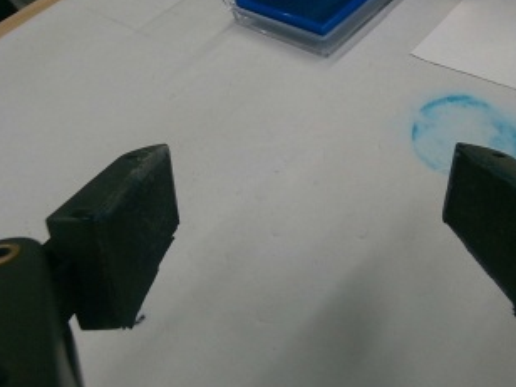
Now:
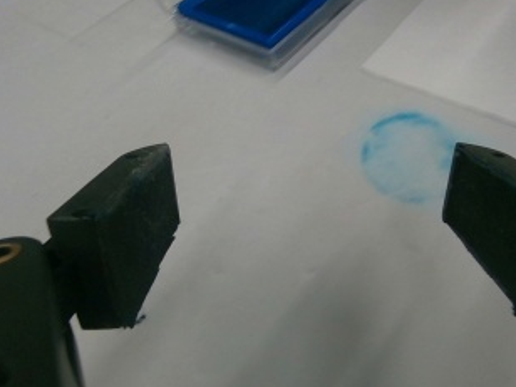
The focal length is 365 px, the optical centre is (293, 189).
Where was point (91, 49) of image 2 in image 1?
[155, 39]
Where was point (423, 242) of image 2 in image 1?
hidden
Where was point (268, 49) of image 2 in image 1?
[321, 36]
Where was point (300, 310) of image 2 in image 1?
[351, 271]
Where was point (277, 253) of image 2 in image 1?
[329, 220]
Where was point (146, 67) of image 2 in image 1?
[206, 55]
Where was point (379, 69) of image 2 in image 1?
[429, 54]
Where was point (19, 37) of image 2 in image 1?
[92, 30]
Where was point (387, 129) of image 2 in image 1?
[437, 110]
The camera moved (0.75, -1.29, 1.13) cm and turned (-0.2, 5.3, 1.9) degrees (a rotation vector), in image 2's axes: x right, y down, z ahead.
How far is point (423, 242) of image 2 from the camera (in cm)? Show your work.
Match in image 1: hidden, so can't triangulate
Estimated depth ≈ 13.8 cm
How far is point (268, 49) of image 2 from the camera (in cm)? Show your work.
Match in image 1: (321, 36)
Lens distortion: small
With the camera's turn undone = (321, 36) rotated by (0.2, -5.3, -1.9) degrees = (282, 35)
Shift in x = 282 - 268 = 14 px
Pixels from centre = 282 - 293 = -11 px
Depth = (focal length · move right - pixels from centre · move ahead) / shift = (365 · 0.75 - (-11) · 1.13) / 14 = (273.75 - (-12.43)) / 14 = 286.18 / 14 = 20.4 cm
